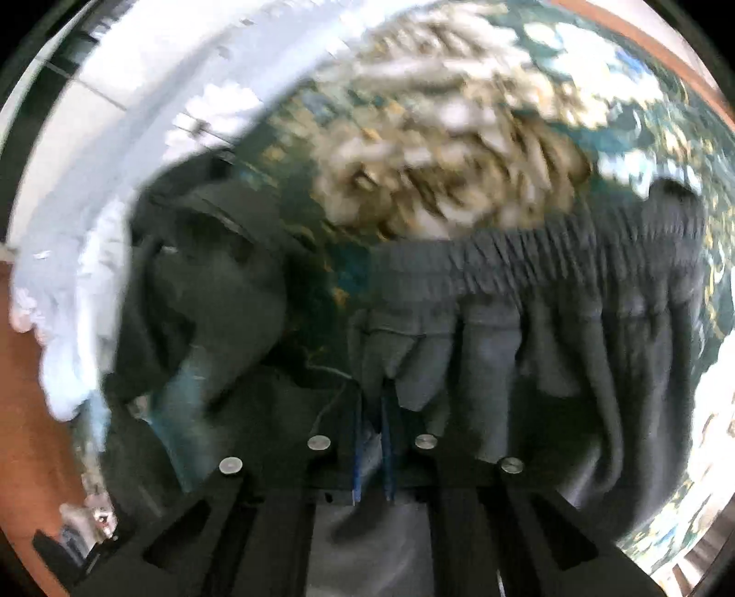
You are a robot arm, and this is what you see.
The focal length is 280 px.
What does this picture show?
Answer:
It shows a dark gripper reaching over a crumpled dark grey garment on a floral fabric.
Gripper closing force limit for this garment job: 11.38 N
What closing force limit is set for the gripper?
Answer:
11.38 N
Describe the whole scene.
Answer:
A dark grey garment with a gathered, elastic-looking band lies crumpled on a dark green fabric with large cream and tan flowers. Two dark gripper jaws reach in from the bottom edge over the garment. At the left, there is a pale cloth with white flowers, with light tiles and a reddish-brown surface beyond it.
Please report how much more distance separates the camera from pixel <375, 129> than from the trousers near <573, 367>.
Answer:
Approximately 3.5 inches.
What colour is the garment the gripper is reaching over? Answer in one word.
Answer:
Grey
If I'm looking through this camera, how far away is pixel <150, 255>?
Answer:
Approximately 9.8 inches.
